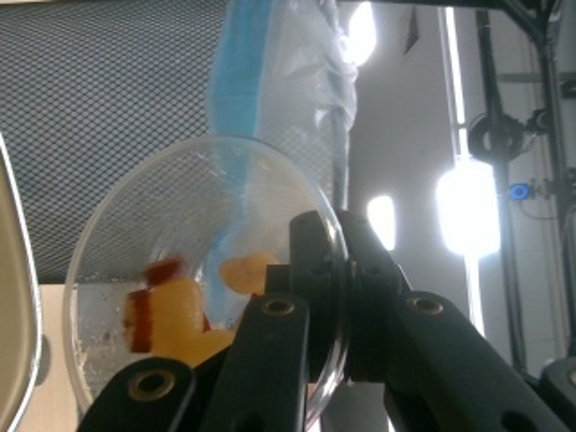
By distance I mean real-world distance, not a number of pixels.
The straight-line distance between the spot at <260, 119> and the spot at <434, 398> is 15 cm.
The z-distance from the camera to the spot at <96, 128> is 20 cm.
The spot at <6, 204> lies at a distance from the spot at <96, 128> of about 8 cm.
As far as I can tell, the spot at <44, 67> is 20 cm from the camera.
